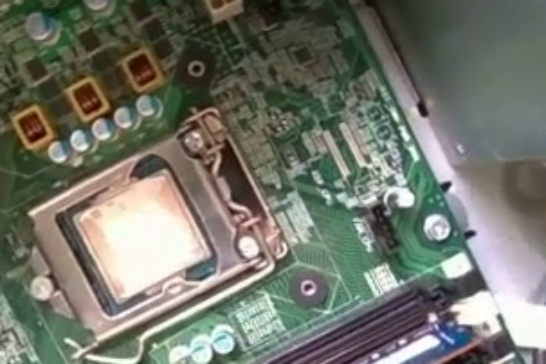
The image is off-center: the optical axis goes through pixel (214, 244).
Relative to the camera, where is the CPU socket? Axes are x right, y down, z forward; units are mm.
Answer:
[-14, -4, 214]
